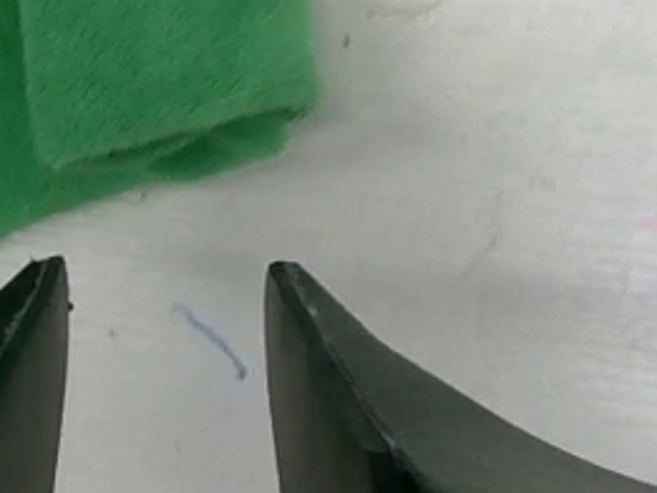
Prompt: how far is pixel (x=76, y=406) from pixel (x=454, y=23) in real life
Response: 132 mm

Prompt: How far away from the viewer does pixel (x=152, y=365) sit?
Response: 247 mm

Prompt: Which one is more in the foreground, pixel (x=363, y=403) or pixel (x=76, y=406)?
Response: Pixel (x=363, y=403)

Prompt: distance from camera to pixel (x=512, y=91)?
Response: 226 mm

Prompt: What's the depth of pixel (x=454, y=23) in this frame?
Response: 224 mm

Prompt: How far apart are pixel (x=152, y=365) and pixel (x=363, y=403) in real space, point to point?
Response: 161 mm

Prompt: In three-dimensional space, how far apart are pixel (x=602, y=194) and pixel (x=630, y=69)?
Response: 28 mm

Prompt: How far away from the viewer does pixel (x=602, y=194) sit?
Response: 229 mm

